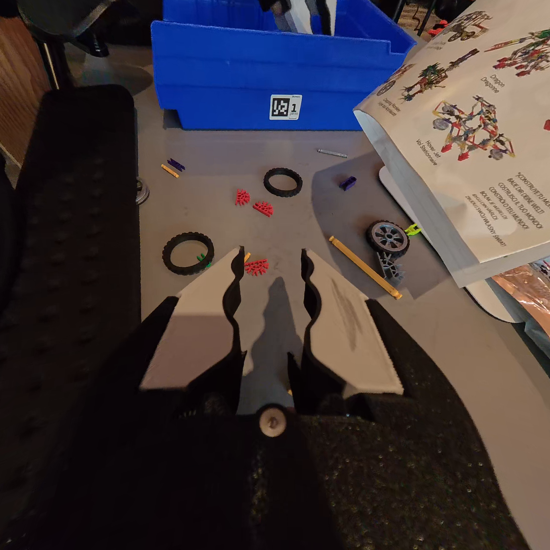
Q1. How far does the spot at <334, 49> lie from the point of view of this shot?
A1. Approx. 25.0 centimeters

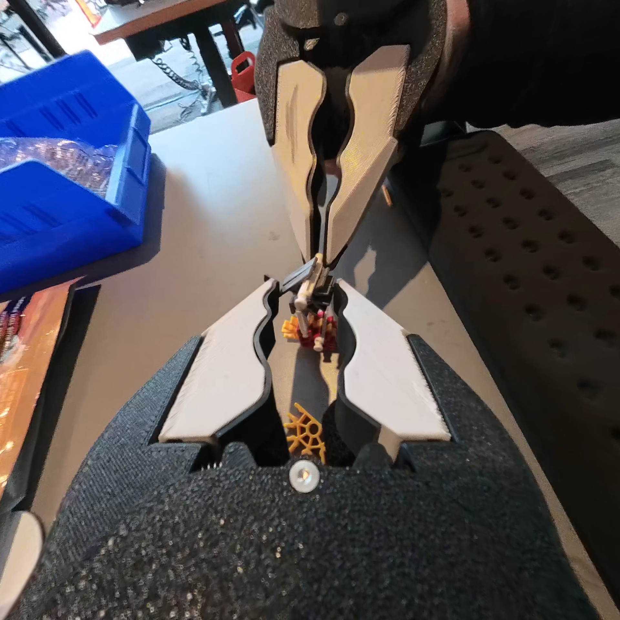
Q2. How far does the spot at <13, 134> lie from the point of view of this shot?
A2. Approx. 31.9 centimeters

